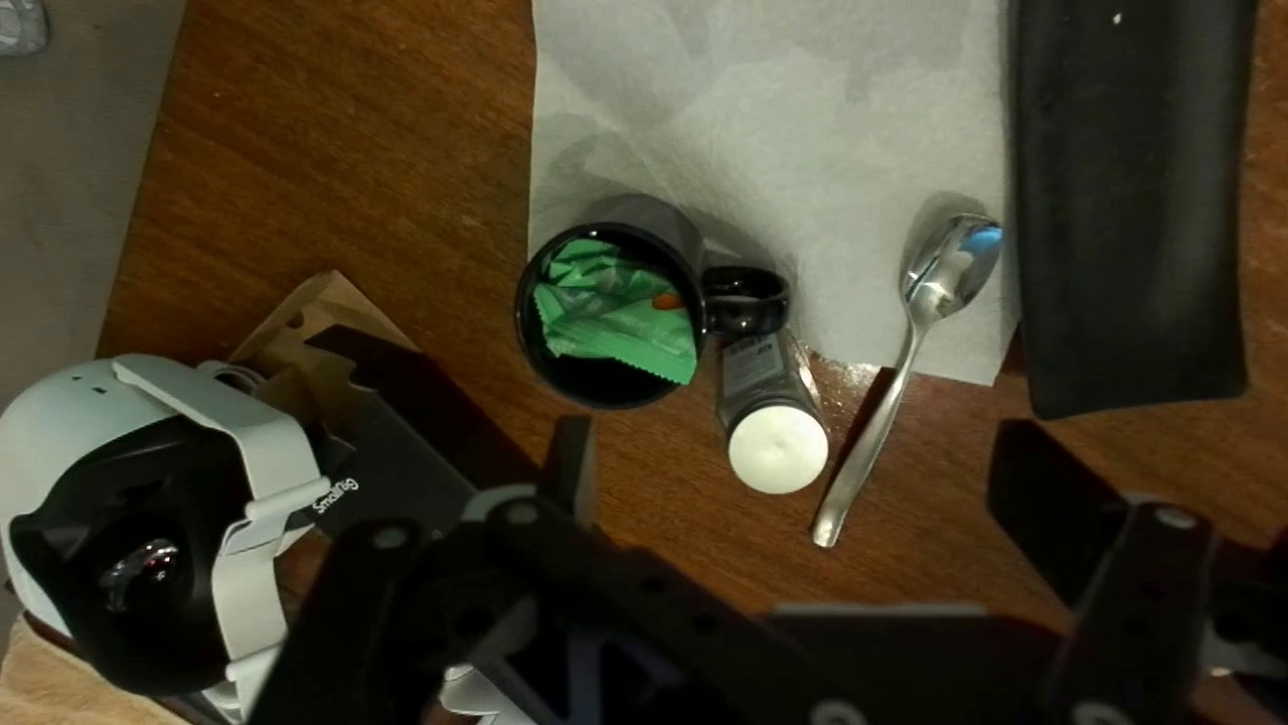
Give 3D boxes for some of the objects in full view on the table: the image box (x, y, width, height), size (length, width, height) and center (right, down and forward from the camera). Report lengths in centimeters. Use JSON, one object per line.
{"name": "black mug", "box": [515, 194, 275, 215], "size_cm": [11.0, 8.3, 9.3], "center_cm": [0.2, -3.9, 34.9]}

